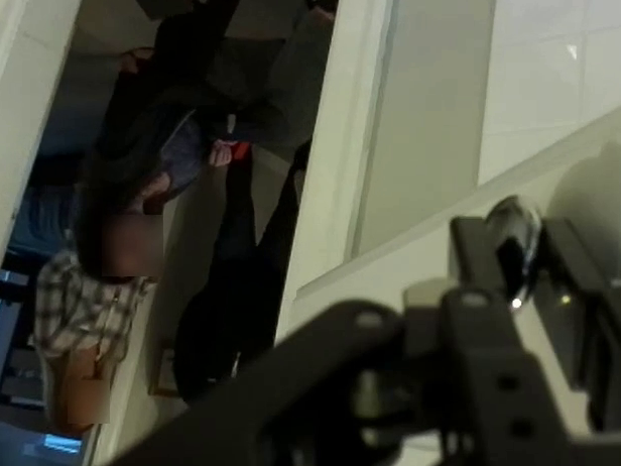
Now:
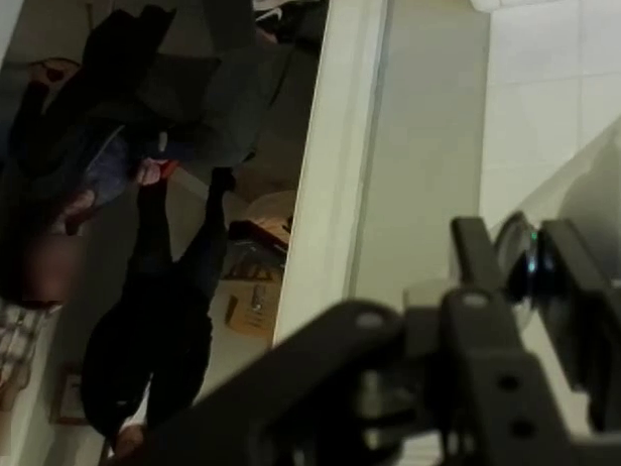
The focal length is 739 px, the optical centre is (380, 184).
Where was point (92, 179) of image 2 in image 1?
[166, 162]
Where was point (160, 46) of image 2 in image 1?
[227, 30]
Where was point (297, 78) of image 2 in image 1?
hidden
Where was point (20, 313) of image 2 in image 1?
[116, 290]
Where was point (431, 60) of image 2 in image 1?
[439, 23]
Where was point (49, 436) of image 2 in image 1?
[149, 406]
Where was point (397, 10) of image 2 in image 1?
out of view
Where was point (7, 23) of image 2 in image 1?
[69, 13]
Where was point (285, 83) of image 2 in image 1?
hidden
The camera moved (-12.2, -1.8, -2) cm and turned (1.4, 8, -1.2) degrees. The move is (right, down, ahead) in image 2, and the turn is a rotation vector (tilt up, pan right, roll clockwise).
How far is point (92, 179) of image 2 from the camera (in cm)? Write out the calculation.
Same point in image 1: (166, 162)
Lens distortion: small
Corrected for the turn = (166, 162) rotated by (-1.4, -8, 1.2) degrees = (49, 174)
Parallax in x = 49 - 92 = -43 px
Pixels from centre = 49 - 380 = -331 px
Depth = (focal length * move right - pixels from centre * move ahead) / parallax = (739 * (-12.2) - (-331) * (-2)) / (-43) = (-9015.8 - 662) / (-43) = -9677.8 / (-43) = 225.1 cm
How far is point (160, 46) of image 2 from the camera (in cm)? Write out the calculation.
Same point in image 1: (227, 30)
Lens distortion: small
Corrected for the turn = (227, 30) rotated by (-1.4, -8, 1.2) degrees = (120, 39)
Parallax in x = 120 - 160 = -40 px
Pixels from centre = 120 - 380 = -260 px
Depth = (focal length * move right - pixels from centre * move ahead) / parallax = (739 * (-12.2) - (-260) * (-2)) / (-40) = (-9015.8 - 520) / (-40) = -9535.8 / (-40) = 238.4 cm
